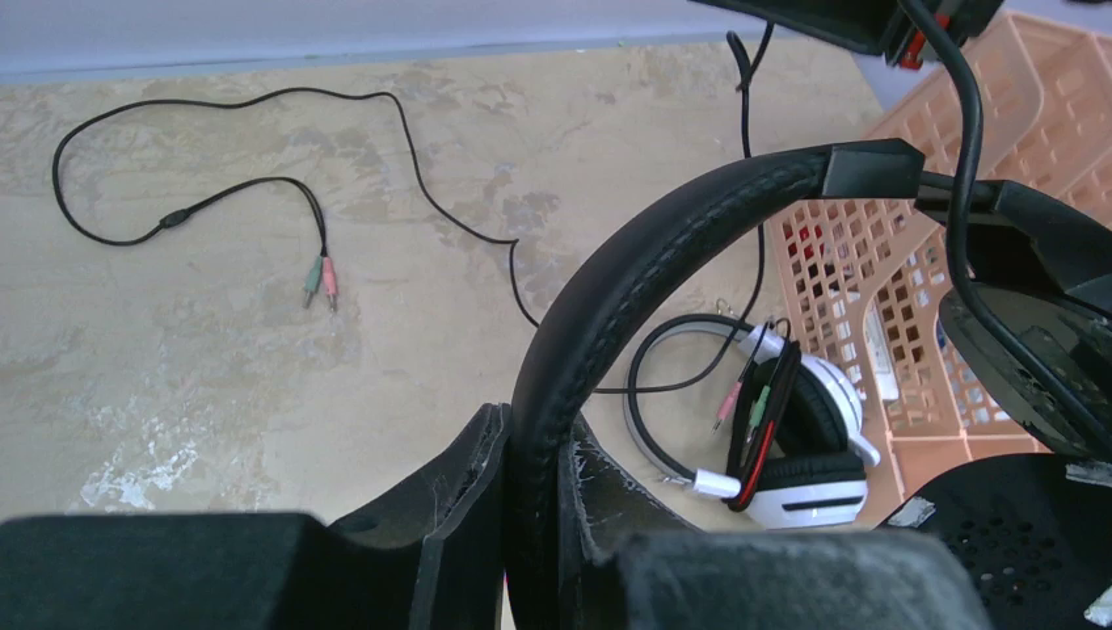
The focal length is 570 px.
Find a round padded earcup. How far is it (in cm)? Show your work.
Location: (832, 466)
Endpoints: (759, 475), (862, 464)
Span in the image = sqrt((862 - 759)**2 + (475 - 464)**2) = 104 px
Actual span ~ 7.8 cm
Distance = focal length * actual span / span in the image = 570 * 7.8 / 104 = 42.8 cm
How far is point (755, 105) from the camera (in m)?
0.685
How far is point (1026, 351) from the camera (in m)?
0.149
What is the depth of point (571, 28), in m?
0.636
